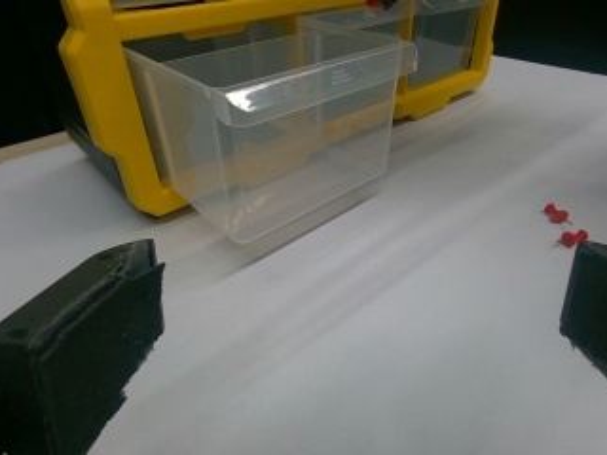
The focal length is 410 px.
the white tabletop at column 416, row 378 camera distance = 6.8 inches
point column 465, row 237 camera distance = 9.7 inches
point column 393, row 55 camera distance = 8.1 inches
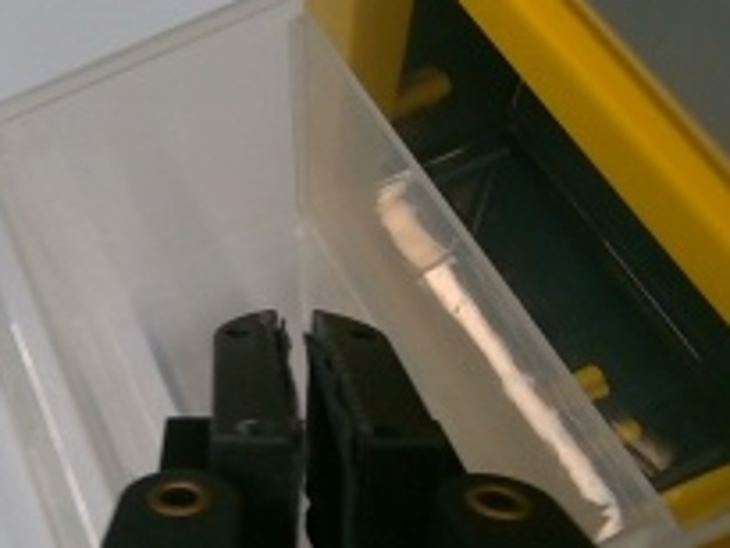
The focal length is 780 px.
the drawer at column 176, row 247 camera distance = 9.4 inches
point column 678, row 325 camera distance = 8.4 inches
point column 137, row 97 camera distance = 6.0 inches
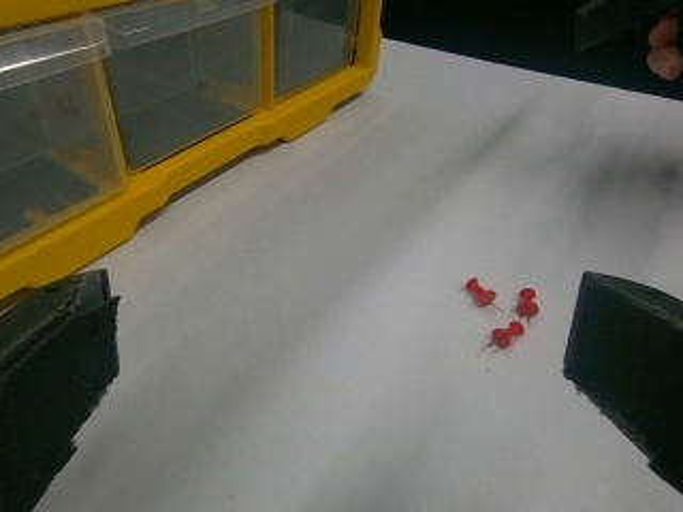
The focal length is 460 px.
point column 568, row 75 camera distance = 19.9 inches
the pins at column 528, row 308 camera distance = 8.8 inches
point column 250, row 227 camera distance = 10.0 inches
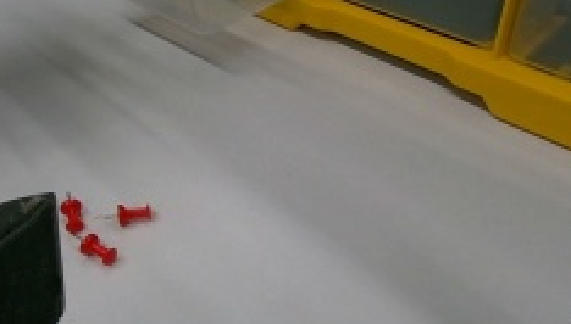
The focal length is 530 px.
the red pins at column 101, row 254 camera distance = 8.0 inches
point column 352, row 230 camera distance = 8.3 inches
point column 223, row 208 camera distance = 8.8 inches
